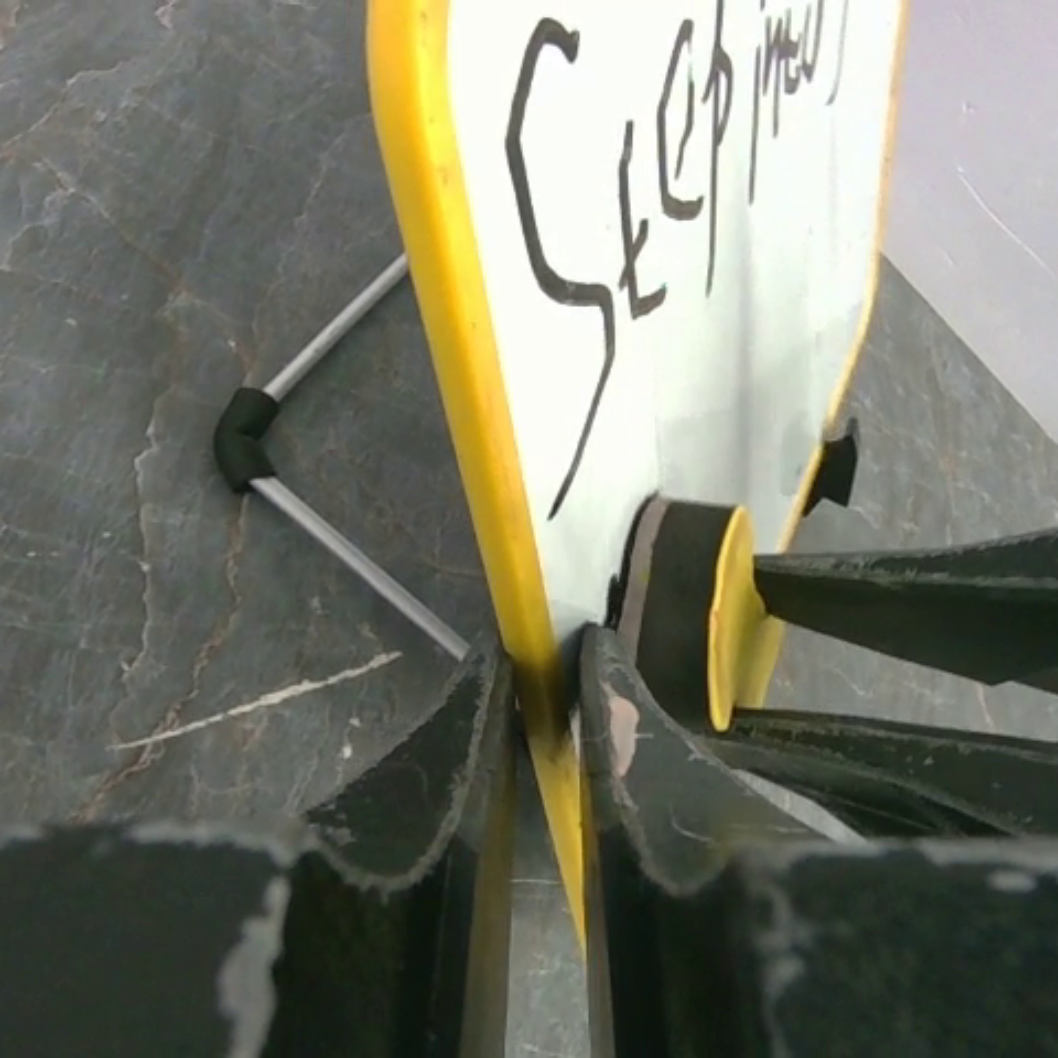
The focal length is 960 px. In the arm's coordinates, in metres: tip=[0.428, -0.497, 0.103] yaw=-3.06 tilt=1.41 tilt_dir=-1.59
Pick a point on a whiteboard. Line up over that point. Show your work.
Whiteboard: at (671, 122)
Where the gripper would land: (547, 650)
Gap right in the picture ≈ -0.013 m (measured parallel to the ground, though from here the point appears right of the landing spot)
Gap up in the picture ≈ 0.059 m
Picture right, in the arm's axes = (cos(yaw), sin(yaw)) = (cos(-3.06), sin(-3.06)) = (-0.997, -0.082)
Picture up, in the arm's axes = (-sin(yaw), cos(yaw)) = (0.082, -0.997)
Move = gap right · picture right + gap up · picture up = -0.013 · (-0.997, -0.082) + 0.059 · (0.082, -0.997) = (0.018, -0.058) m
Goal = tip + move = (0.428, -0.497) + (0.018, -0.058) = (0.446, -0.555) m
Length of the move = √(0.018² + (-0.058)²) = 0.061 m
Lined up before moving (within 0.02 m)? 0.061 ≥ 0.02, so no
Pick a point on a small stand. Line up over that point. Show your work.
Small stand: at (250, 413)
Where the gripper would land: (547, 650)
Gap right in the picture ≈ -0.035 m
Gap up in the picture ≈ 0.076 m
Picture right, in the arm's axes = (cos(yaw), sin(yaw)) = (cos(-3.06), sin(-3.06)) = (-0.997, -0.082)
Picture up, in the arm's axes = (-sin(yaw), cos(yaw)) = (0.082, -0.997)
Move = gap right · picture right + gap up · picture up = -0.035 · (-0.997, -0.082) + 0.076 · (0.082, -0.997) = (0.041, -0.073) m
Goal = tip + move = (0.428, -0.497) + (0.041, -0.073) = (0.469, -0.570) m
Length of the move = √(0.041² + (-0.073)²) = 0.084 m
Lined up before moving (within 0.02 m)? 0.084 ≥ 0.02, so no
